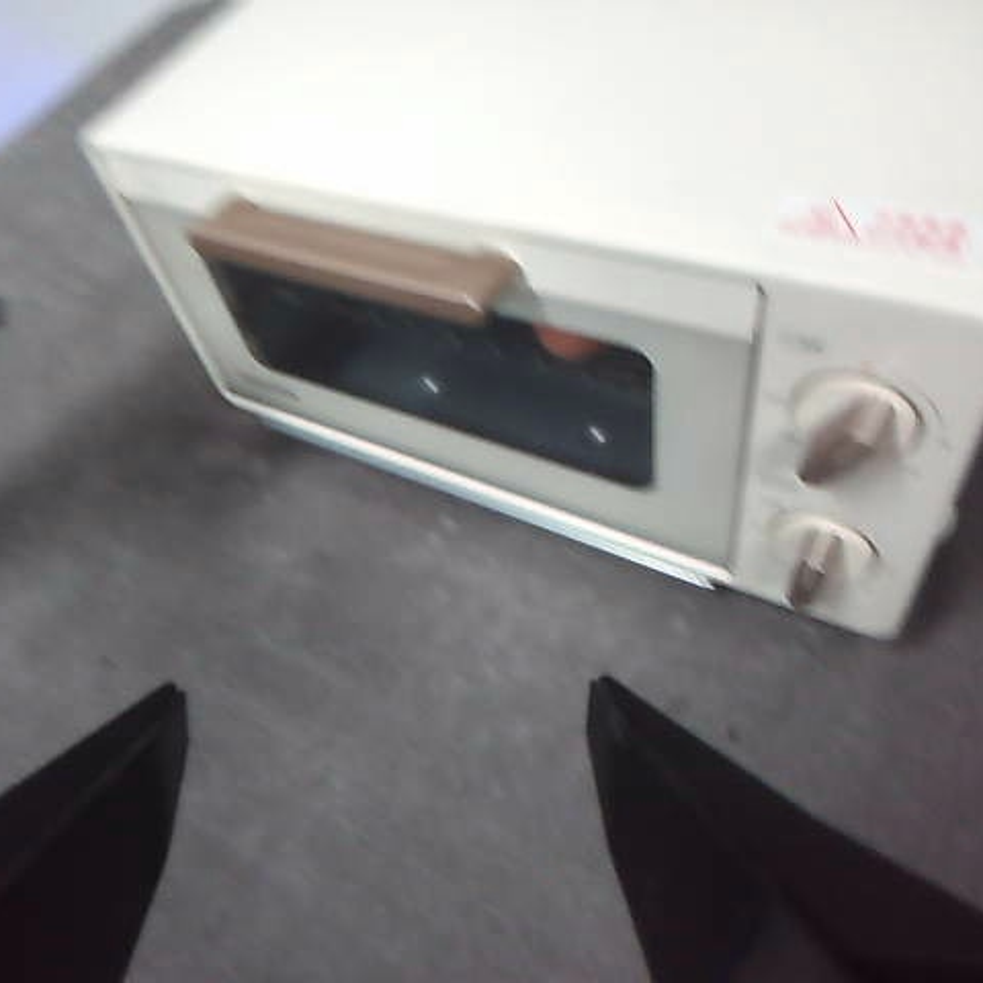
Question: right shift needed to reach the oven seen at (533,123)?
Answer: yes

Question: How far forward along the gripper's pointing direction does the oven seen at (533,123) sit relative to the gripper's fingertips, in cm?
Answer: 24.2 centimeters or so.

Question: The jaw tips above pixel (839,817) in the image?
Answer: Yes.

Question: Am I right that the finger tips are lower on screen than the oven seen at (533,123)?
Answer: Yes.

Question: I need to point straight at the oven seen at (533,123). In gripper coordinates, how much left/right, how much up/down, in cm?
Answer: The gripper should go 5.1 centimeters to the right and 7.4 centimeters up.

